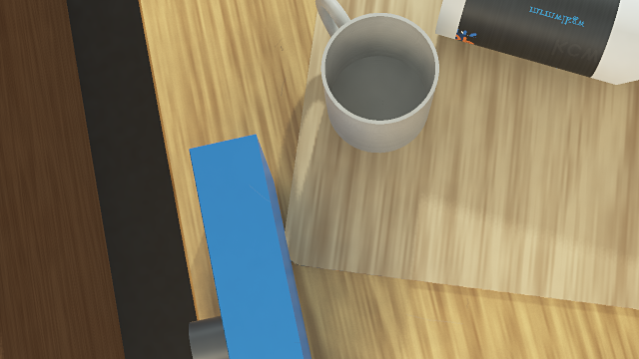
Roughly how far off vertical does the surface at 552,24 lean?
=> 56 degrees.
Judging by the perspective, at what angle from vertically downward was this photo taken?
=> 14 degrees.
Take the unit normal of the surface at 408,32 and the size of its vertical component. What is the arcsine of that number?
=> 1 degree.
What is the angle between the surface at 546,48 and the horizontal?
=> 66 degrees.
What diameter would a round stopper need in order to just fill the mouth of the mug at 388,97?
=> 2.9 inches.
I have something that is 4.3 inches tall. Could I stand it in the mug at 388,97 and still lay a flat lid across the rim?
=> No.
